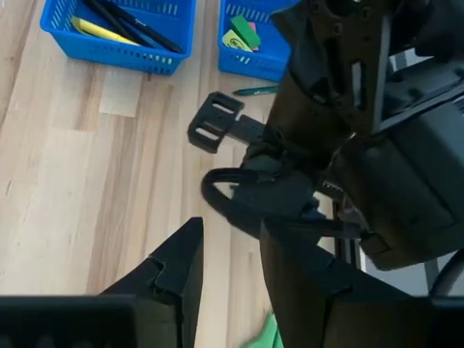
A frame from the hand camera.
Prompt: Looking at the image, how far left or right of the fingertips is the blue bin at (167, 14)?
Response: Left 2.3 inches.

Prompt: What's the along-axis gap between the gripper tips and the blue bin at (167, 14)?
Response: 14.2 inches.

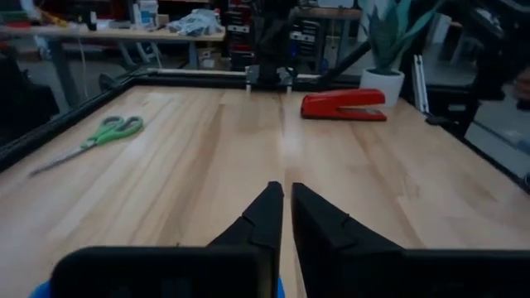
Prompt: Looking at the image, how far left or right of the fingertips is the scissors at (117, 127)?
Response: Left 10.2 inches.

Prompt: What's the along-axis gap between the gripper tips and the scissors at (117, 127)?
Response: 13.0 inches.

